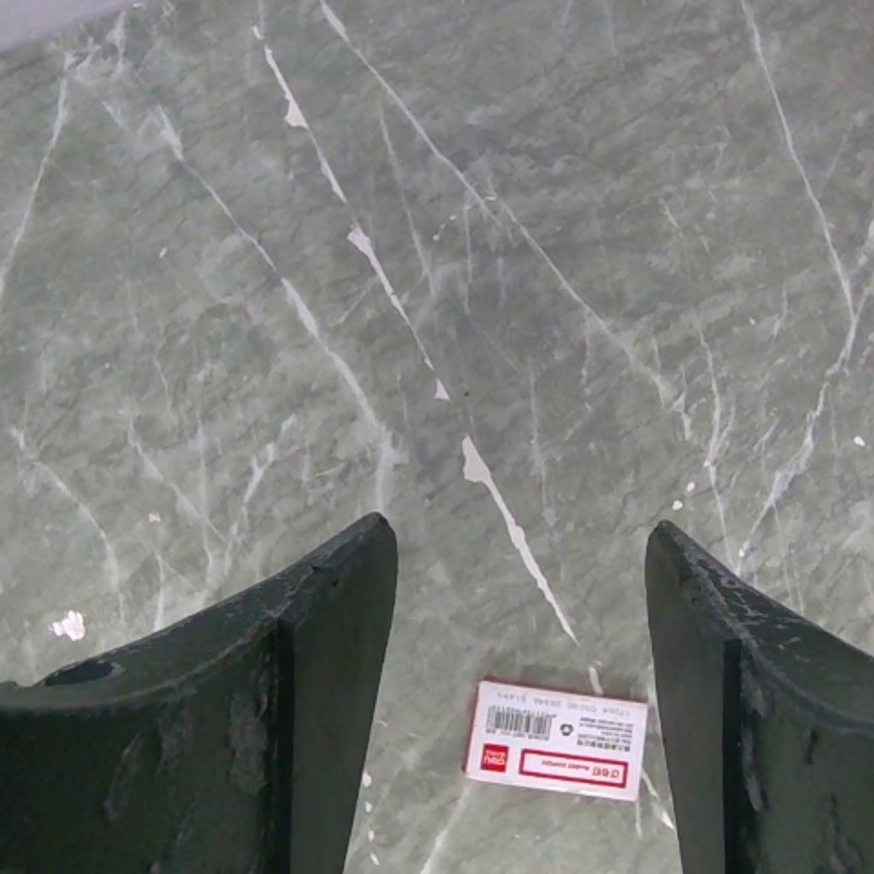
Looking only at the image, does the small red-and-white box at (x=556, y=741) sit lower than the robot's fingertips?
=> yes
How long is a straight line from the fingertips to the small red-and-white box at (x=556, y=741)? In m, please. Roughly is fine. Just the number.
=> 0.19
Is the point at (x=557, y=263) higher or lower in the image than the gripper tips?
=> higher
